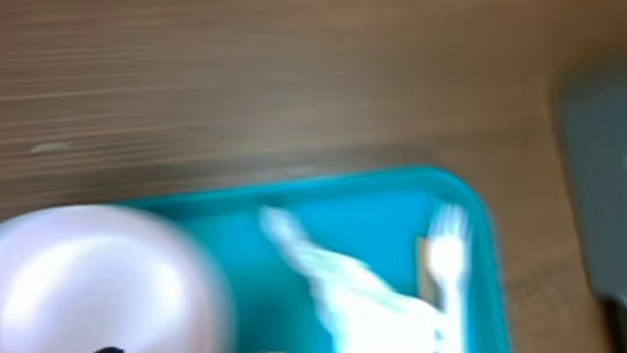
**Question:** Report the depth value at point x=621, y=223.
A) 0.320 m
B) 0.067 m
C) 0.147 m
**Answer:** A

**Question:** Camera distance of point x=516, y=165?
A) 0.644 m
B) 2.207 m
C) 0.348 m
D) 1.192 m
**Answer:** C

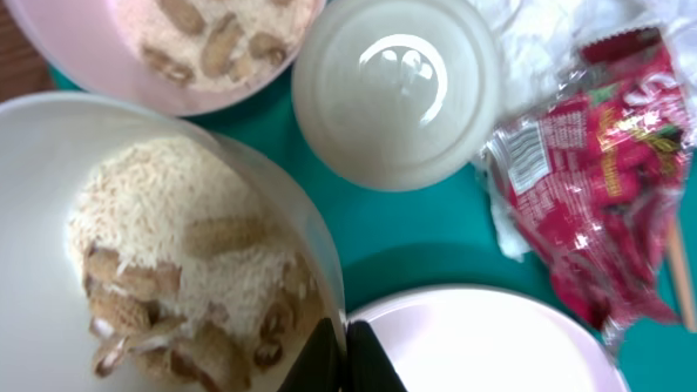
**Question:** Report the depth value at point x=555, y=140.
A) 0.146 m
B) 0.305 m
**Answer:** A

**Question:** Camera distance of point x=601, y=90?
A) 0.131 m
B) 0.081 m
**Answer:** A

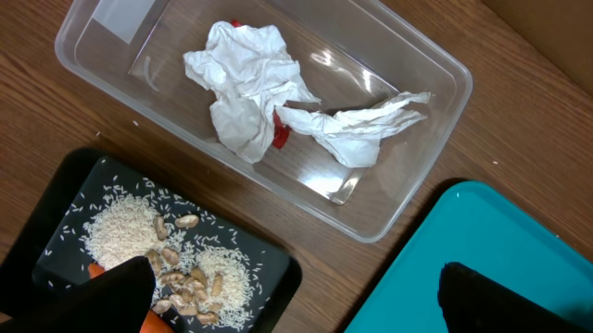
**Question:** Report the depth value at point x=227, y=142.
A) 0.310 m
B) 0.203 m
C) 0.473 m
**Answer:** A

**Question:** Camera distance of point x=411, y=94?
A) 0.319 m
B) 0.694 m
**Answer:** A

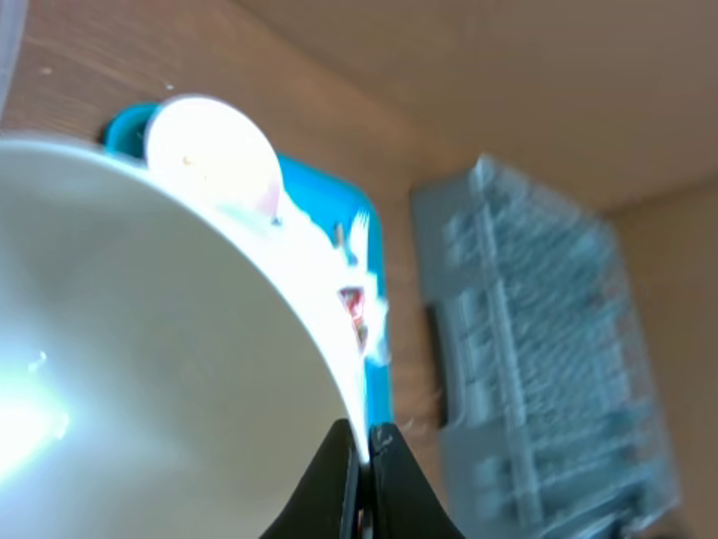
**Question:** Report the depth value at point x=563, y=276.
A) 0.796 m
B) 1.558 m
C) 0.407 m
D) 3.050 m
**Answer:** A

**Question:** Camera distance of point x=385, y=141?
A) 0.649 m
B) 2.747 m
C) 1.335 m
**Answer:** A

